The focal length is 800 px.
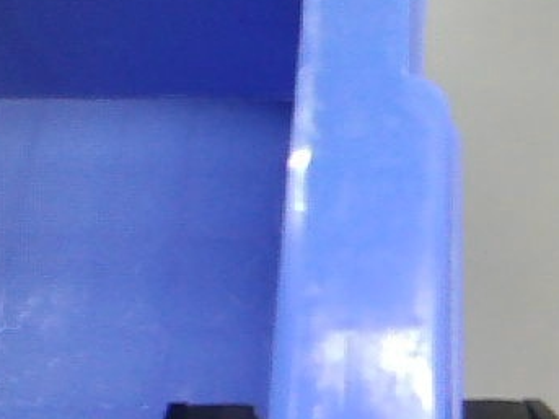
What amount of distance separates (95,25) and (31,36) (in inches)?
0.95

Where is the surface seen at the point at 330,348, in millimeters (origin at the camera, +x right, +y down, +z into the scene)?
(6, 17, 95)

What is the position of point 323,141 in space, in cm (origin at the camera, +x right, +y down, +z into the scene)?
(0.6, -0.9, 10.9)

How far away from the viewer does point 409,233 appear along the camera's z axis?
102 millimetres

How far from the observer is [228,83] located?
30.5 centimetres

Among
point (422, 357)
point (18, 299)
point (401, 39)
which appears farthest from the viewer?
point (18, 299)

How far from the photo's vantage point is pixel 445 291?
9.9cm

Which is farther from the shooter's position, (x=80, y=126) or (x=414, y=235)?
(x=80, y=126)

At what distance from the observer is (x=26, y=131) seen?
12.85 inches

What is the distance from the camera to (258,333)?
0.957 feet

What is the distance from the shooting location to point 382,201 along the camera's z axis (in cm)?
10.4

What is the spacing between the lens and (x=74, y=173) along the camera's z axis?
30.9 cm

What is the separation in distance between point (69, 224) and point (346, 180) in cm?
20.6

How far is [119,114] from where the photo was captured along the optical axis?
31.9 centimetres

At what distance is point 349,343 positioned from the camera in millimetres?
96

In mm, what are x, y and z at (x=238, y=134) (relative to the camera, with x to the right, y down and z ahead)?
(-15, -29, 314)

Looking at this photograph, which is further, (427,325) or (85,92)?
(85,92)

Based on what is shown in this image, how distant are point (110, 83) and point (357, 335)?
0.758 ft

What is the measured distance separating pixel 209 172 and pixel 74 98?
0.196 ft

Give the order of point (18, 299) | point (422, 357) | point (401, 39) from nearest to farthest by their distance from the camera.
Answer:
point (422, 357), point (401, 39), point (18, 299)

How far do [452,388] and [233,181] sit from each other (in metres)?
0.22

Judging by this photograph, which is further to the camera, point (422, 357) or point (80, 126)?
point (80, 126)
